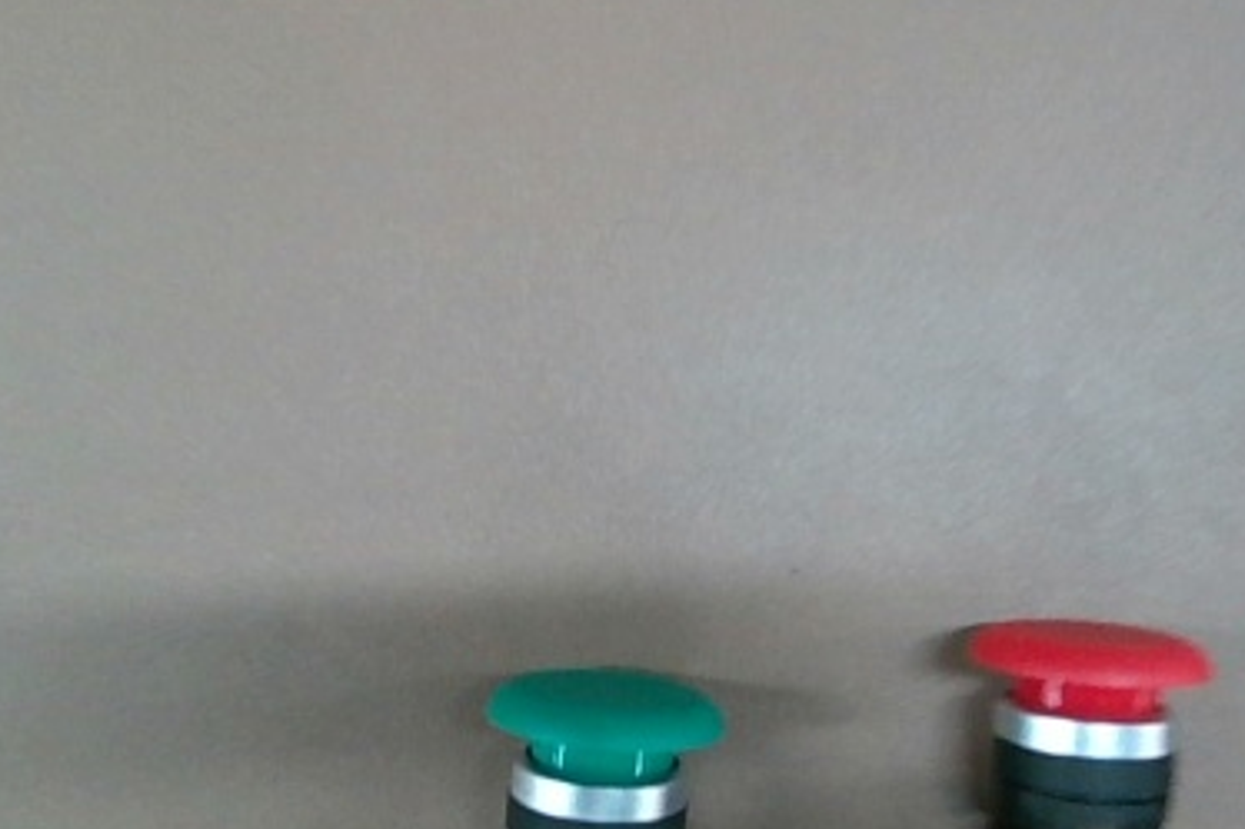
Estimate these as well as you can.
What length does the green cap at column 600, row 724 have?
0.035 m
